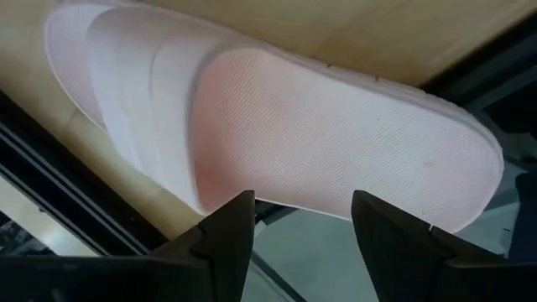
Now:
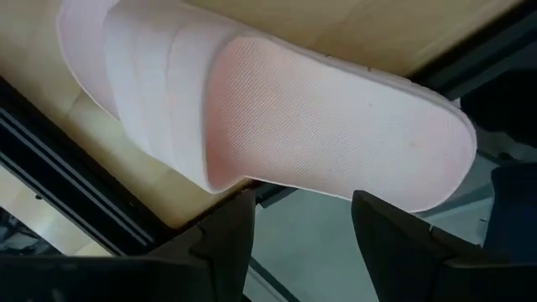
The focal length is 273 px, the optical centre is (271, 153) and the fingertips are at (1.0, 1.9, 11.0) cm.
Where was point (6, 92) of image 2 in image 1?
[6, 108]
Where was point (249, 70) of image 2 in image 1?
[244, 84]
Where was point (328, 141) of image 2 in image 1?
[332, 158]
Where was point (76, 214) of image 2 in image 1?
[77, 228]
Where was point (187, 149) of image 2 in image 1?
[174, 165]
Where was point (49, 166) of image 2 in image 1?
[48, 180]
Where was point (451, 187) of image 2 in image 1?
[476, 210]
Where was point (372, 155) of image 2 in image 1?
[382, 174]
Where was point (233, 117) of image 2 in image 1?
[229, 132]
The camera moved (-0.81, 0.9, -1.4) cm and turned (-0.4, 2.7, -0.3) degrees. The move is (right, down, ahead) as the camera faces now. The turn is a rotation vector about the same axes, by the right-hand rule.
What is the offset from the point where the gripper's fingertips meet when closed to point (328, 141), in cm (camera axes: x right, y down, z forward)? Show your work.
In image 1: (332, 158)
Lens distortion: small
With the camera's turn undone = (332, 158) rotated by (0.4, -2.7, 0.3) degrees = (319, 156)
Shift in y = 156 − 141 = 15 px
Pixels from centre = 156 − 153 = 3 px
Depth = (focal length × move down − pixels from centre × move ahead) / shift = (273 × 0.9 − 3 × (-1.4)) / 15 = (245.7 − (-4.2)) / 15 = 249.9 / 15 = 16.7 cm
Right of the camera = (x − centre x) × depth / focal length = (328 − 271) × 16.7 / 273 = 3.5 cm
Down from the camera = (y − centre y) × depth / focal length = (141 − 153) × 16.7 / 273 = -0.7 cm
Offset = (right, down, depth) − fingertips = (3.5, -0.7, 16.7) − (1.0, 1.9, 11.0) = (2.5, -2.6, 5.7) cm
Between the fingers? no
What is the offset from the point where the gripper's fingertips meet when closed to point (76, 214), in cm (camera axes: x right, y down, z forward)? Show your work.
In image 1: (77, 228)
Lens distortion: small
With the camera's turn undone = (77, 228) rotated by (0.4, -2.7, 0.3) degrees = (57, 228)
Shift in x = 57 − 76 = -19 px
Pixels from centre = 57 − 271 = -214 px
Depth = (focal length × move right − pixels from centre × move ahead) / shift = (273 × (-0.81) − (-214) × (-1.4)) / (-19) = (-221.13 − 299.6) / (-19) = -520.73 / (-19) = 27.4 cm
Right of the camera ≈ -19.8 cm
Down from the camera ≈ 6.2 cm
Offset = (right, down, depth) − fingertips = (-19.8, 6.2, 27.4) − (1.0, 1.9, 11.0) = (-20.8, 4.3, 16.4) cm
Between the fingers? no
